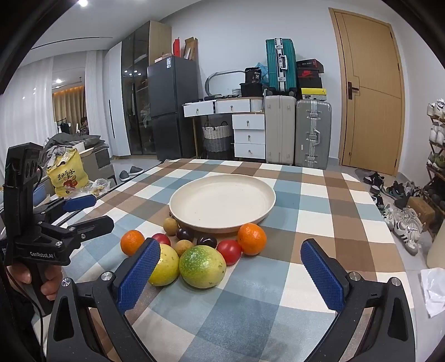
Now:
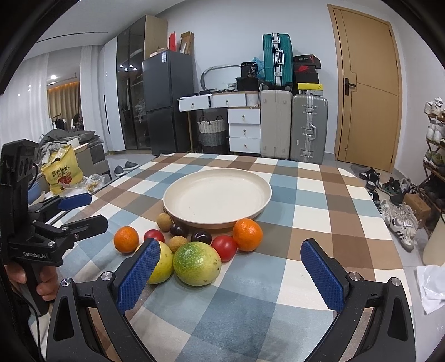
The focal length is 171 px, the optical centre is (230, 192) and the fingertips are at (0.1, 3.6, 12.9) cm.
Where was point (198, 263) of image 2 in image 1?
[204, 266]
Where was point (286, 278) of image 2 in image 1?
[289, 281]
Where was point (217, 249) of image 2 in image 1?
[222, 253]
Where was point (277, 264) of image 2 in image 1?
[281, 267]
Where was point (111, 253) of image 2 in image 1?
[117, 256]
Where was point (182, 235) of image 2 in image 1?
[188, 239]
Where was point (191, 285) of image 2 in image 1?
[196, 287]
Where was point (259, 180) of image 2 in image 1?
[263, 186]
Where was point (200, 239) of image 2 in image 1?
[206, 243]
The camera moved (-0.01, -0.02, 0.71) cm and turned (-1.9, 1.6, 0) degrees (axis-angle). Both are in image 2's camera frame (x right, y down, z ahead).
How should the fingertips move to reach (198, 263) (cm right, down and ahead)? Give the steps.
In image 1: (204, 266)
Lens distortion: small
With the camera's turn undone = (204, 266) rotated by (1.9, -1.6, 0) degrees = (199, 260)
Disparity in y = 260 - 263 = -3 px, too small to triangulate
Depth by eye: about 16.5 cm
Right of the camera: about -3.3 cm
Down from the camera: about 7.4 cm
From the fingertips = (right, down, depth) - fingertips = (-3.3, 7.4, 16.5) - (0.1, 3.6, 12.9) = (-3.4, 3.8, 3.6) cm
Between the fingers? no
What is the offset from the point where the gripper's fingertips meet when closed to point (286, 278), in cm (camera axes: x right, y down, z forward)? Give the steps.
In image 1: (289, 281)
Lens distortion: too large to triangulate
Depth by eye: about 18.5 cm
Right of the camera: about 7.0 cm
Down from the camera: about 10.6 cm
From the fingertips = (right, down, depth) - fingertips = (7.0, 10.6, 18.5) - (0.1, 3.6, 12.9) = (6.9, 7.0, 5.6) cm
Between the fingers? no
